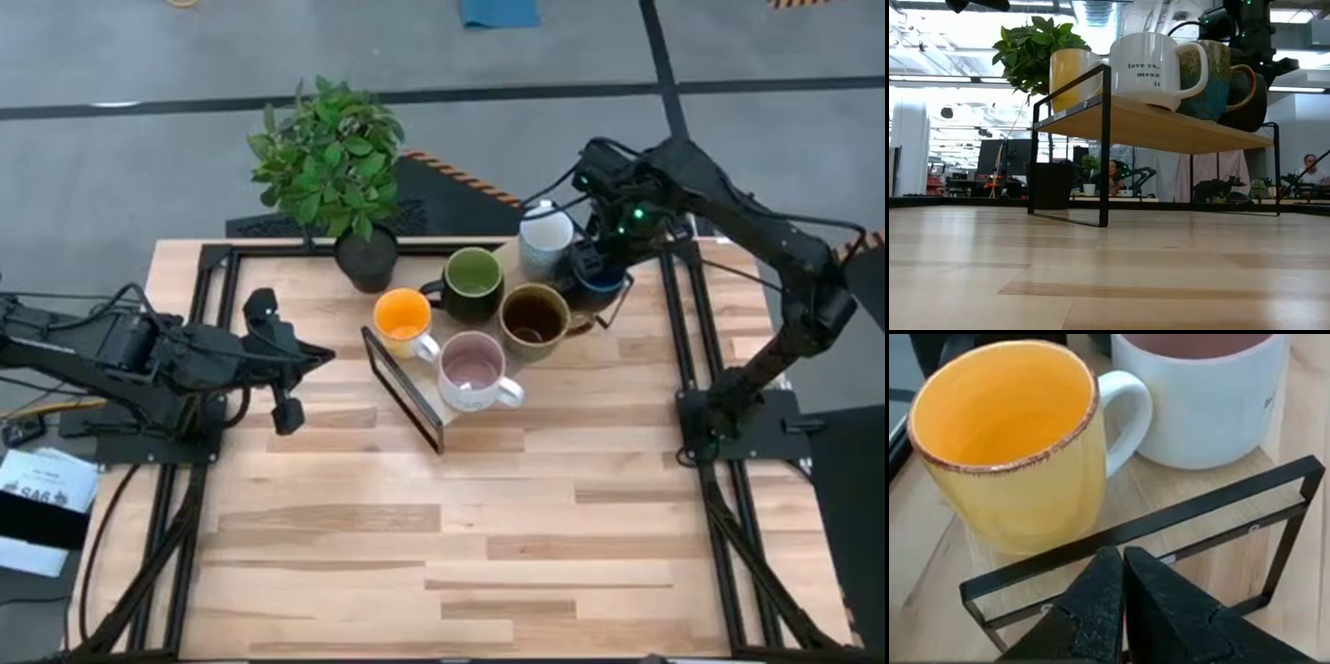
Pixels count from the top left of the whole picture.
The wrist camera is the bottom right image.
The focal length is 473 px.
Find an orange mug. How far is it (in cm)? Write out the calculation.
Location: (1008, 446)
Edge pixels: (990, 345), (1033, 556)
Apparent size = √((1033 − 990)² + (556 − 345)²) = 215 px
True size ≈ 11.0 cm
Depth = focal length × true size ÷ apparent size = 473 × 11.0 ÷ 215 = 24.2 cm
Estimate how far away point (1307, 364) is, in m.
0.586
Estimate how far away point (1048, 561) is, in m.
0.244
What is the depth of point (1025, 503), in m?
0.207
